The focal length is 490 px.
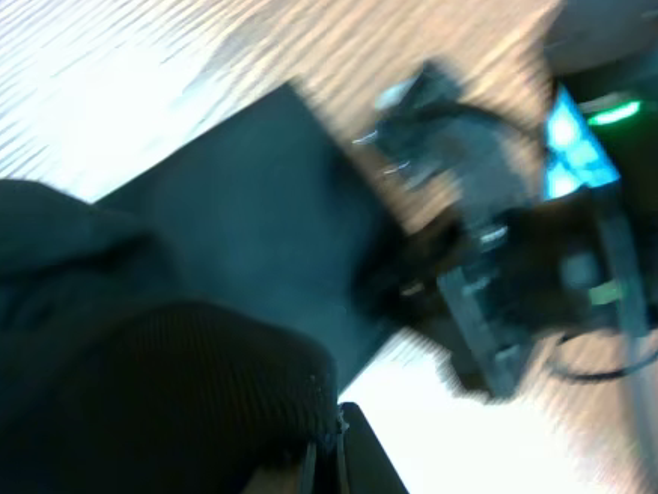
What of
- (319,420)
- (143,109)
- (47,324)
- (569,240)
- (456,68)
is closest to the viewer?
(319,420)

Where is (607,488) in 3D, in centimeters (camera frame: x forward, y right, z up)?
(37.5, 21.6, -18.7)

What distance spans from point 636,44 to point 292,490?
0.507 feet

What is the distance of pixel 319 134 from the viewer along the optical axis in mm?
291

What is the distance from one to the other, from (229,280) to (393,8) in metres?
0.196

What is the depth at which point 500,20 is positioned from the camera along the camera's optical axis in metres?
0.332

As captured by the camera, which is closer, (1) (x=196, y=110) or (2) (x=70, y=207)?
(2) (x=70, y=207)

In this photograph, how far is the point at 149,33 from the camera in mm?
257

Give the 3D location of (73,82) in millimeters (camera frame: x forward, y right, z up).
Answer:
(245, -129, 83)

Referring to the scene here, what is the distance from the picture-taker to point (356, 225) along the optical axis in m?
0.299

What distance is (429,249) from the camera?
0.247 m

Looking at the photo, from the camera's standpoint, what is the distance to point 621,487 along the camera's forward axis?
1.247 feet

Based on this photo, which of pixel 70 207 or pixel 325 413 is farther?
pixel 70 207

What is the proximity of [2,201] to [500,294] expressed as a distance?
0.771ft

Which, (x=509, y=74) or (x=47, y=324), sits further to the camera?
(x=509, y=74)

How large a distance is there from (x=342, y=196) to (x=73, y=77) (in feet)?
0.514

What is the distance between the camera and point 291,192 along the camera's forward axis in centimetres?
28.5

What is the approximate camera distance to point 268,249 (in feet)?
0.922

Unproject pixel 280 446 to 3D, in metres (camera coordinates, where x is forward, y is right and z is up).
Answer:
(0.072, -0.007, -0.029)

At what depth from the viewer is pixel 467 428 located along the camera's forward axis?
330 millimetres

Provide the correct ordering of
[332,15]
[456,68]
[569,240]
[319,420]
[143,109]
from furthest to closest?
[456,68]
[332,15]
[143,109]
[569,240]
[319,420]

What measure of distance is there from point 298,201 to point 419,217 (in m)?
0.081

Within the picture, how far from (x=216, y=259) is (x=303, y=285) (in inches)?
2.08
